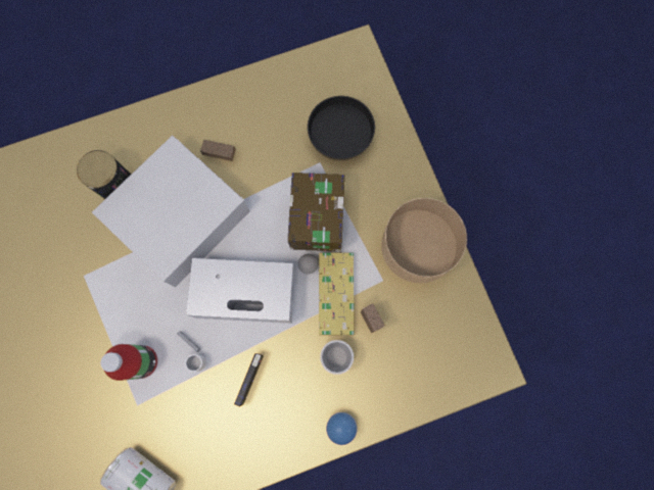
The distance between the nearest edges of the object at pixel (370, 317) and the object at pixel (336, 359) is 2.0 in.
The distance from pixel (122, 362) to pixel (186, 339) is 5.6 in.
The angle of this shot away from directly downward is 12 degrees.
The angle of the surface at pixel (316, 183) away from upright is 90 degrees.
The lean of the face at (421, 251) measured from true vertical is 90 degrees.
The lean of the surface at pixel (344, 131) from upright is 90 degrees.
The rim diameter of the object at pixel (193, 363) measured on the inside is 1.1 in.
